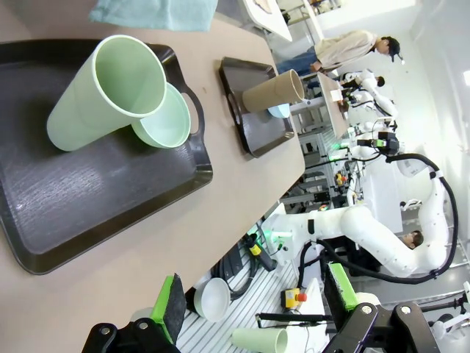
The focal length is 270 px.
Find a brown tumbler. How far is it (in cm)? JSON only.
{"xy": [284, 88], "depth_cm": 65.2}
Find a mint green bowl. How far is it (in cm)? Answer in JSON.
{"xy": [165, 129], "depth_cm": 43.5}
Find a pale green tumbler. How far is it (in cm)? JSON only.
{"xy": [118, 88], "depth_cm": 28.3}
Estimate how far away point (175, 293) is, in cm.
12.0
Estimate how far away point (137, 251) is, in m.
0.38
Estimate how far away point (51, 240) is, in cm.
26.9
